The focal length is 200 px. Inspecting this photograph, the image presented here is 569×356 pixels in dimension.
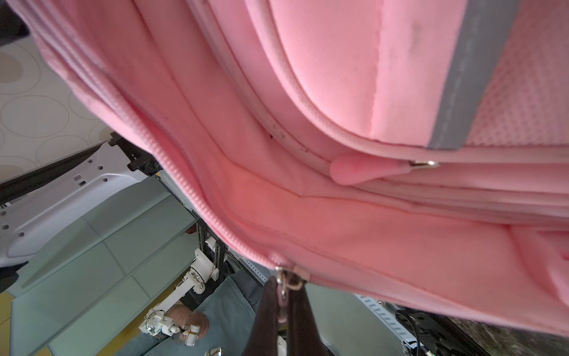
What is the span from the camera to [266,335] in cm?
6.2

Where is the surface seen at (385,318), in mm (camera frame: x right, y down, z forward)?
(198, 255, 385)

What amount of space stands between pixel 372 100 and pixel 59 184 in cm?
42.2

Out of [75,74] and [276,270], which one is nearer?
[75,74]

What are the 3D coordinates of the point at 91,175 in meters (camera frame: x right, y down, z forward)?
(-0.290, -0.002, 0.302)

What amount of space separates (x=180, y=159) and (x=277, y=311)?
0.06 metres

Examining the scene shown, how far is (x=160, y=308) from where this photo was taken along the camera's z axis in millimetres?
873

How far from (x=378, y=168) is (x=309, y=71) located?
0.05 m

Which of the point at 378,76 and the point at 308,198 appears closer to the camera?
the point at 378,76

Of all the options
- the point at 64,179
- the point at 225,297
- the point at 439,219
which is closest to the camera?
the point at 439,219

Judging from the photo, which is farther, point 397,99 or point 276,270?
point 276,270

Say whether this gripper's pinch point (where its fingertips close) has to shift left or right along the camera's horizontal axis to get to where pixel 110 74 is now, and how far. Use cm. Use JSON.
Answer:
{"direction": "left", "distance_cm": 4.9}

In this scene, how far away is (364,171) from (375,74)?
4.0cm

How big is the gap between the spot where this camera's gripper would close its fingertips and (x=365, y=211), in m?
0.06

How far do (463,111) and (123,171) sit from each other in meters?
0.40

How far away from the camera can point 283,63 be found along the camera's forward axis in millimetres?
62

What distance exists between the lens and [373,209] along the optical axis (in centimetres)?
10.8

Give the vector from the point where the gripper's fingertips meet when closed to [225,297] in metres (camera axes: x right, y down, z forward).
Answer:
(-0.277, 0.494, 0.872)

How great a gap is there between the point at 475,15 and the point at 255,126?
3.11 inches

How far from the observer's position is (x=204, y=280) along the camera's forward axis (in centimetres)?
97.3

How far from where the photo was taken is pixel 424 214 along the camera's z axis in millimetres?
104

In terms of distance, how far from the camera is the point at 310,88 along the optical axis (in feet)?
0.21

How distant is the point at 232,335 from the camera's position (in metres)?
0.90

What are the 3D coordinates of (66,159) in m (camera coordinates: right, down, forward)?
(-0.609, -0.046, 0.560)

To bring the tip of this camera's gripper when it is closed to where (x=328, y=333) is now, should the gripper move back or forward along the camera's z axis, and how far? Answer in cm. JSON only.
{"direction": "forward", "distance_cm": 49.1}

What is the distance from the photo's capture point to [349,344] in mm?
533

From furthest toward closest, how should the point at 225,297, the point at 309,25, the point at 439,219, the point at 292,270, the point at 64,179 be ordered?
the point at 225,297 > the point at 64,179 > the point at 439,219 > the point at 292,270 > the point at 309,25
